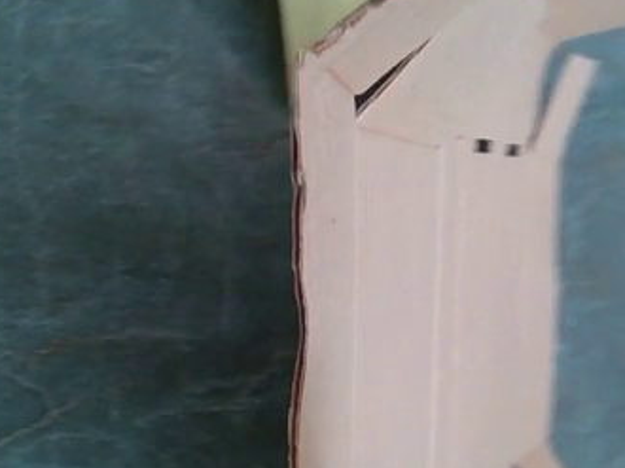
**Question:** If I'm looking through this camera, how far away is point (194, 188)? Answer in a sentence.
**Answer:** Point (194, 188) appears at a camera distance of 7.9 inches.

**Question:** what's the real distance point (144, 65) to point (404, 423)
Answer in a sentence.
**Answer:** The real-world distance between point (144, 65) and point (404, 423) is approximately 5.3 inches.

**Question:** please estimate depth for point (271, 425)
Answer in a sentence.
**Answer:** The depth of point (271, 425) is 8.7 inches.

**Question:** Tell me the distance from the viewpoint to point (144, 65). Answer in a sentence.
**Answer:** Point (144, 65) lies at roughly 7.5 inches from the camera.

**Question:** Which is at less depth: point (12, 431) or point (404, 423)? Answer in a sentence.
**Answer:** Out of point (12, 431) and point (404, 423), closest to the camera is point (12, 431).

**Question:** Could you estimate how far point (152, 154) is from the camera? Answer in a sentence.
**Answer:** Point (152, 154) lies at roughly 7.5 inches from the camera.

